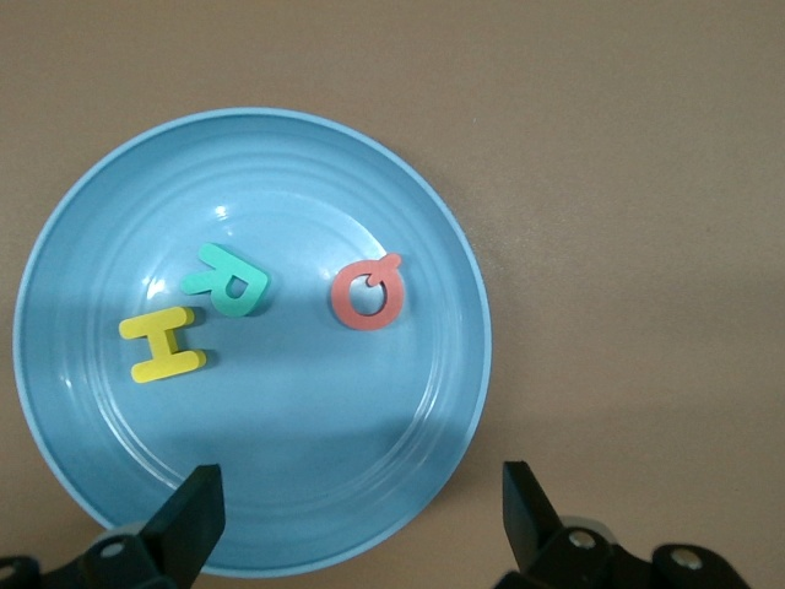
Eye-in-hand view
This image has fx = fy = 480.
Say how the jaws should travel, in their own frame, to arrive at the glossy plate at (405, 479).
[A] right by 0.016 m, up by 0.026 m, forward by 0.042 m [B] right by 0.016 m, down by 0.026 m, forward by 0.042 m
B
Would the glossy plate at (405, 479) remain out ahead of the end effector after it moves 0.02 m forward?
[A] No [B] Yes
B
